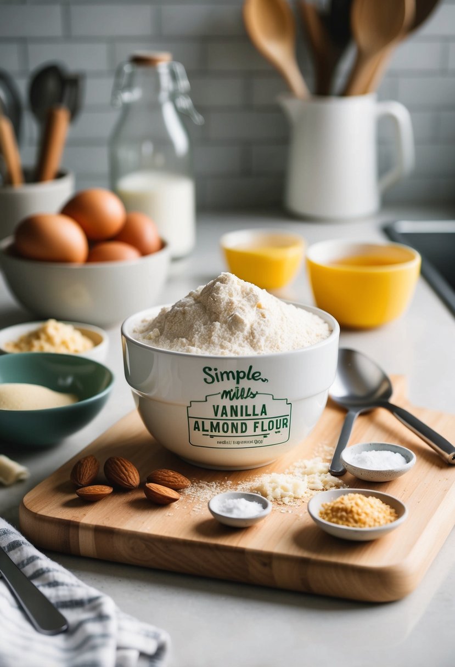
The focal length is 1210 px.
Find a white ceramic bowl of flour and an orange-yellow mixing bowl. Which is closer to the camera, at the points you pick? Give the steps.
White ceramic bowl of flour: pixel (230, 397), depth ≈ 78.1 cm
Orange-yellow mixing bowl: pixel (362, 280), depth ≈ 104.2 cm
Compare the depths: 78.1 < 104.2
Closer to the camera: white ceramic bowl of flour
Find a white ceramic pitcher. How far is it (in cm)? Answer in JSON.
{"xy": [341, 154], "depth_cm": 138.1}
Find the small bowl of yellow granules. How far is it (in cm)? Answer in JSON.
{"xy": [356, 513], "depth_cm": 74.0}
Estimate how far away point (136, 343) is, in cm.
79.7
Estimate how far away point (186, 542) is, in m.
0.744
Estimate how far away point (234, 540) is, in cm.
74.4
